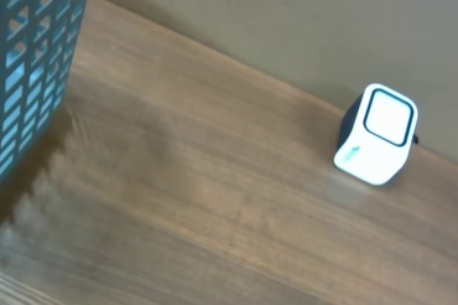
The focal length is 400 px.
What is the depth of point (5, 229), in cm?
40.5
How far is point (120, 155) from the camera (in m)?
0.502
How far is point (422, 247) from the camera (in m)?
0.566
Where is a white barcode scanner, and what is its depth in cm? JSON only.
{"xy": [381, 118], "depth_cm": 58.1}
